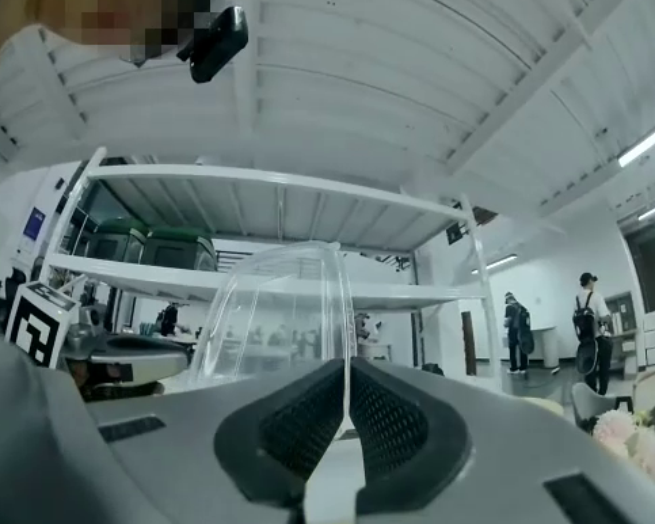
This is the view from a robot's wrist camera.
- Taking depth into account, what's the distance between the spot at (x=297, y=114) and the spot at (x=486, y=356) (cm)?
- 615.9 cm
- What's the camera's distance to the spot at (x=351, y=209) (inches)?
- 39.6 in
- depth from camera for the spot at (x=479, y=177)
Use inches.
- 77.3 in
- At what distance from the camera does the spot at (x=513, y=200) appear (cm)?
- 210.3 cm
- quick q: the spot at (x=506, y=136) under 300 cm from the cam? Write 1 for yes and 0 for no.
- 1
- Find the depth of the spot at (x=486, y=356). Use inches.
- 159.9 in
